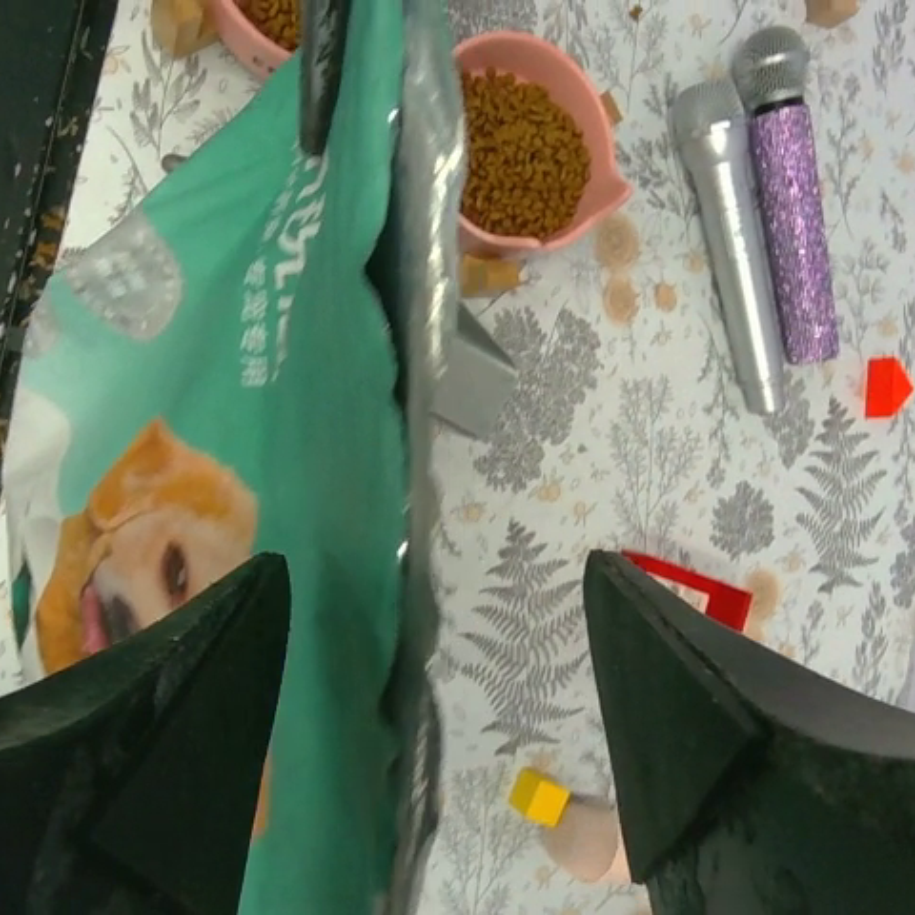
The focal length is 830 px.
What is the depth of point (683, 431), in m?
0.597
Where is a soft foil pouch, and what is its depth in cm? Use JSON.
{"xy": [204, 452], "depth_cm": 19.2}
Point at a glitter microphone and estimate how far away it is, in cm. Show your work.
Location: (772, 58)
Endpoints: (761, 200), (821, 189)
Apparent span = √((821 - 761)² + (200 - 189)²) = 61 px
Actual span ≈ 4.2 cm
Depth = focal length × actual span / apparent span = 830 × 4.2 / 61 = 57.1 cm
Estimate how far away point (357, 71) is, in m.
0.137
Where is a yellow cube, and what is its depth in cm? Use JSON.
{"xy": [542, 795], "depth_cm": 53.1}
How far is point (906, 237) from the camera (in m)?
0.682
